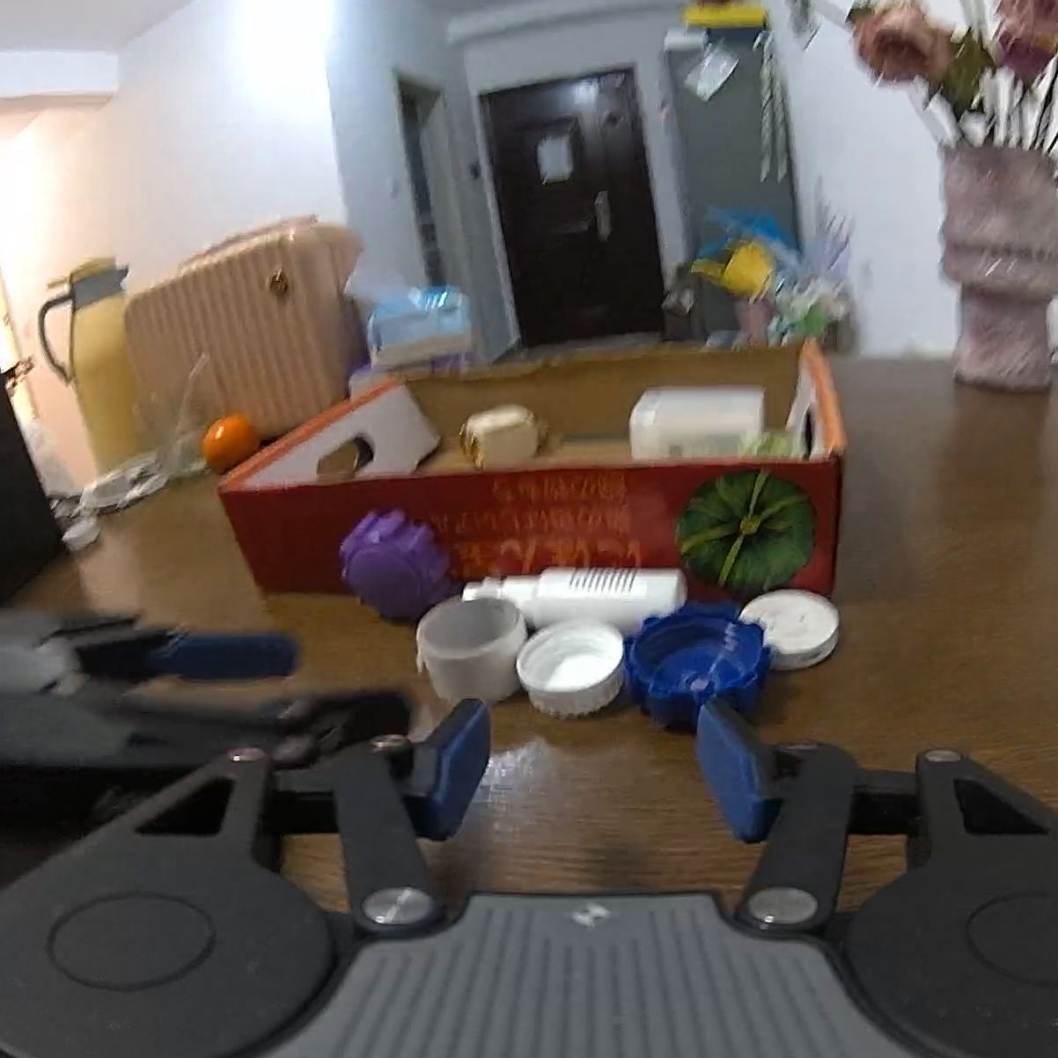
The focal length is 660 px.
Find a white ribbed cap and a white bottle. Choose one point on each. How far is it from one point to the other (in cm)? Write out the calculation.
White ribbed cap: at (573, 665), depth ≈ 24.2 cm
White bottle: at (591, 591), depth ≈ 26.4 cm
Difference across the image ≈ 2.7 cm
Depth difference = 26.4 - 24.2 = 2.2 cm
Distance = sqrt(difference across the image^2 + depth difference^2) = sqrt(2.7^2 + 2.2^2) = 3.5 cm
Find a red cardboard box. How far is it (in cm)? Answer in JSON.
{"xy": [540, 540], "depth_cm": 29.2}
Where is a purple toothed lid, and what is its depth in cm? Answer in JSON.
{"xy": [394, 561], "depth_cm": 28.8}
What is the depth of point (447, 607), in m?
0.27
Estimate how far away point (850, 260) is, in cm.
186.7
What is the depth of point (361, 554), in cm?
29.1
